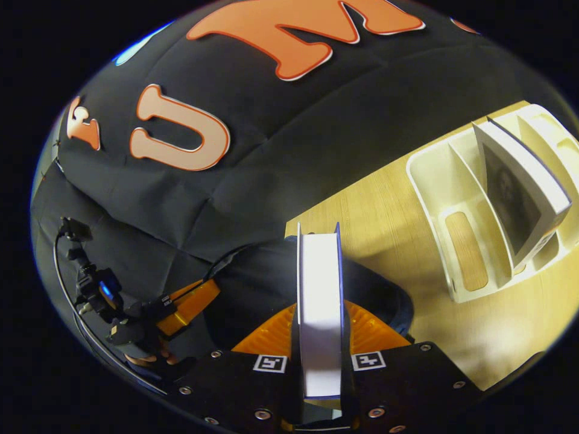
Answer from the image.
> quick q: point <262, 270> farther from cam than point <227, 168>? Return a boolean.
false
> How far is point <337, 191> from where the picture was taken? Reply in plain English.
Maybe 628mm.
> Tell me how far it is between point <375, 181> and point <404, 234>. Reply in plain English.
That's roughly 219mm.
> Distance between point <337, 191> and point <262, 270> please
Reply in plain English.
Best guess: 449mm.
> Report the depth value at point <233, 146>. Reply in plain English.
Maybe 440mm.
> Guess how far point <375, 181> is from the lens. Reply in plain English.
The depth is 517mm.
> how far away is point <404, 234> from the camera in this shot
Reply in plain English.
Its depth is about 374mm.
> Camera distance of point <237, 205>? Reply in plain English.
That's 655mm.
